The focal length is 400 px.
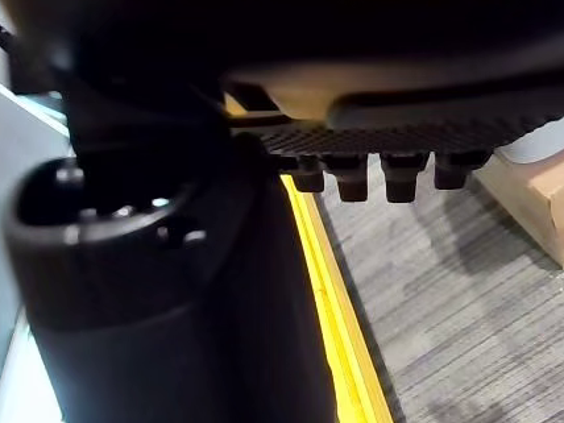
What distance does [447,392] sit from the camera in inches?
22.30

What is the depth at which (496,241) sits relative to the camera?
2.112 feet

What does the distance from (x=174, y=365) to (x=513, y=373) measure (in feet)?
2.070

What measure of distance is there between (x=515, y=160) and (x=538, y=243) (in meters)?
0.196

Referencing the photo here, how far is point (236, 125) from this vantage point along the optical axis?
0.065 meters

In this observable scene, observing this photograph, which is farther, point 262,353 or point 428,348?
point 428,348

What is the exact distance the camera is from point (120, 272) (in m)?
0.045

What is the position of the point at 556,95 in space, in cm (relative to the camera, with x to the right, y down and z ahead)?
(4.4, -1.9, 6.0)

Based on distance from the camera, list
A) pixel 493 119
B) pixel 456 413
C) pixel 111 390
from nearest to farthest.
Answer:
pixel 111 390
pixel 493 119
pixel 456 413

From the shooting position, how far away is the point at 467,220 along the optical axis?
69.9cm

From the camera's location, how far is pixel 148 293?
0.046m

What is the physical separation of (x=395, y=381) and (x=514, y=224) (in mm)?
336

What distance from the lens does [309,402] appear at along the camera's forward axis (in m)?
0.059

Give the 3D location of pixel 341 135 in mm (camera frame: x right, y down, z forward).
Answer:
(11, -14, 74)

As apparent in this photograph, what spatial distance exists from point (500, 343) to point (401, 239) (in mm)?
271

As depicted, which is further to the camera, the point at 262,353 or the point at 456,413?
the point at 456,413

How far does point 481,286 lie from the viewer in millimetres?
616

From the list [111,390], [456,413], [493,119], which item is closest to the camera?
[111,390]

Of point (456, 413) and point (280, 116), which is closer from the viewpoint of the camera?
point (280, 116)

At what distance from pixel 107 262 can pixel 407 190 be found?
15.1 cm

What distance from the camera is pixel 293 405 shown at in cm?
5.6

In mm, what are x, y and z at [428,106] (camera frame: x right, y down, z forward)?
(23, -17, 62)

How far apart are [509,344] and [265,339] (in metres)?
0.628
